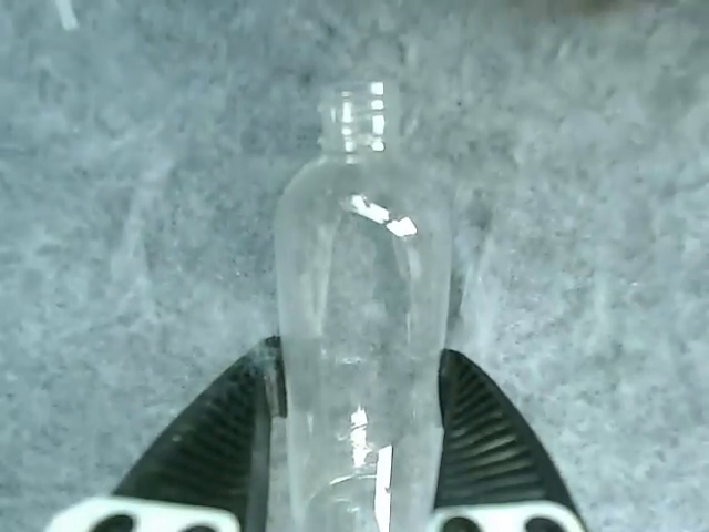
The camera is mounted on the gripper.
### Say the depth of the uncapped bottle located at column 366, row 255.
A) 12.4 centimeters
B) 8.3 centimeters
A) 12.4 centimeters

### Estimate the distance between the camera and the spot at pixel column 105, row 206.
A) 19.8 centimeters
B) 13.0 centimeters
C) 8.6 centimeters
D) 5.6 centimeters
B) 13.0 centimeters

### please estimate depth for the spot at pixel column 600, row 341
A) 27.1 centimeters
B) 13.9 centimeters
B) 13.9 centimeters

